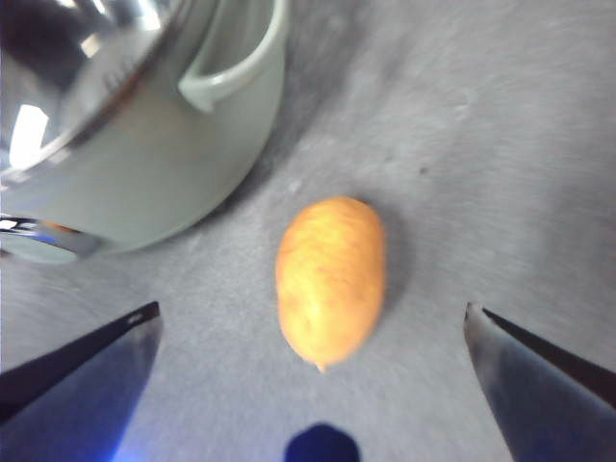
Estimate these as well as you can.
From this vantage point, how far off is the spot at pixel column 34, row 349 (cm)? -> About 31.2cm.
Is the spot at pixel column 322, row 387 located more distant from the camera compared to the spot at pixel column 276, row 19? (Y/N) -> Y.
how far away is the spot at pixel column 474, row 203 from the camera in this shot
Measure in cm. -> About 27.0cm.
